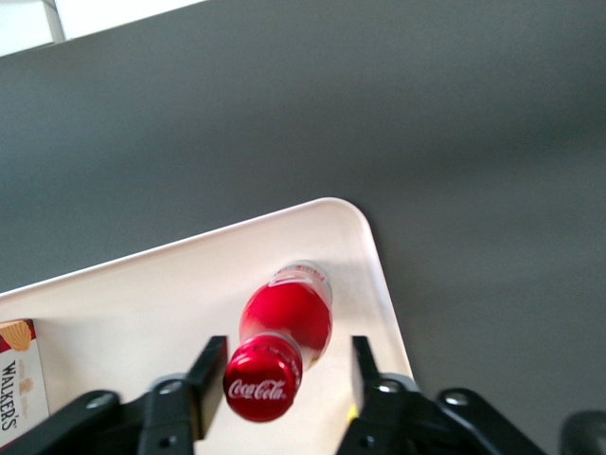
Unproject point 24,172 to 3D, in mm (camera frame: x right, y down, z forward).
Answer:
(-250, -49, 319)

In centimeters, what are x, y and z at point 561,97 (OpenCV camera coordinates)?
(21.4, -11.0, 30.3)

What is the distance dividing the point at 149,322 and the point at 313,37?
0.28m

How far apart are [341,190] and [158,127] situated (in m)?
0.17

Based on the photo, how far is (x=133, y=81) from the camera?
1.035 feet

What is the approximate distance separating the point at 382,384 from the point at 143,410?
6.6cm

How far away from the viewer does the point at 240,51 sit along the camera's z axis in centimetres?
31.3

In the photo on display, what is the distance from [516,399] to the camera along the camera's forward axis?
11.91 inches

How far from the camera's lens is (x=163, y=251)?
31.2 centimetres

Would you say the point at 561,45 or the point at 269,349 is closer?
the point at 269,349

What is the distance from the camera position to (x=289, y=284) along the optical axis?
20.7 centimetres

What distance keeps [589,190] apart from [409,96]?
0.555ft

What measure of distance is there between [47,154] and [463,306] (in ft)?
1.26

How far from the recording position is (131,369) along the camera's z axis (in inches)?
12.32

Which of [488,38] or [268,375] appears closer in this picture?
[268,375]

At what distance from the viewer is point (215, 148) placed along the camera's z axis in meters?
0.31

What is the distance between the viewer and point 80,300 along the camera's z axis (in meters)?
0.32

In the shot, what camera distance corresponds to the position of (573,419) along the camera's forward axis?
30.0 centimetres

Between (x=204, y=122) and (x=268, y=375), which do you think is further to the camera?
(x=204, y=122)

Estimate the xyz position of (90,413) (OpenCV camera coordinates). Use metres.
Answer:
(-0.057, 0.049, 0.094)

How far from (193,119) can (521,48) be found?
11.21 inches
